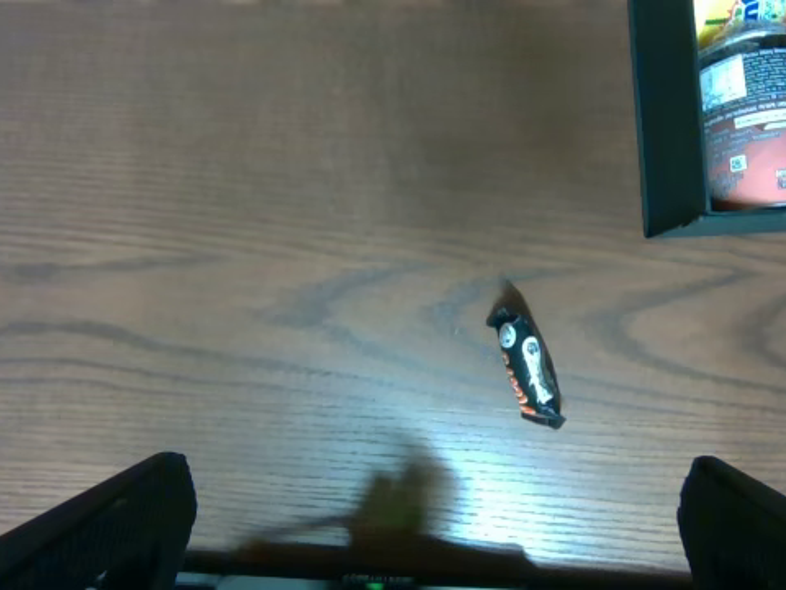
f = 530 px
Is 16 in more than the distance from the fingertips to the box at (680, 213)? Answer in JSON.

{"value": true}

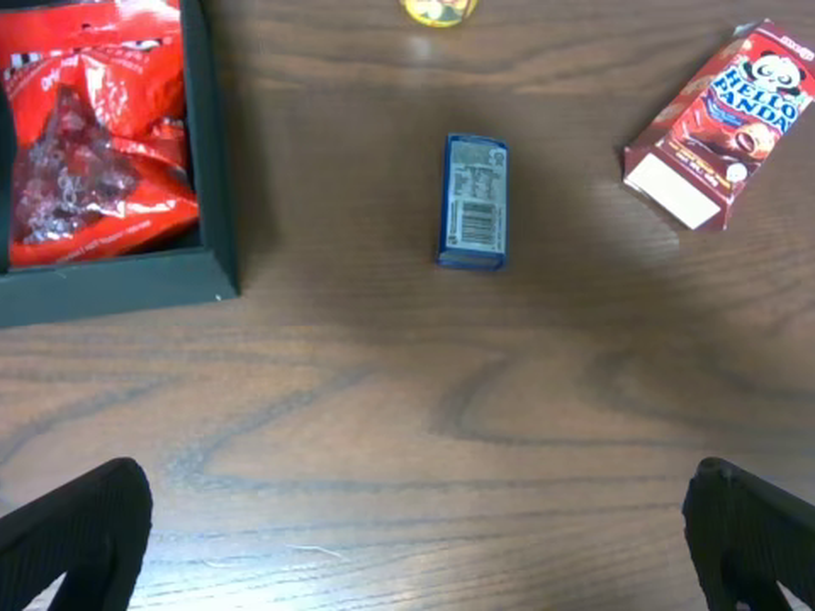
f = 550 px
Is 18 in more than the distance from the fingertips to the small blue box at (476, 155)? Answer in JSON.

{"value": true}

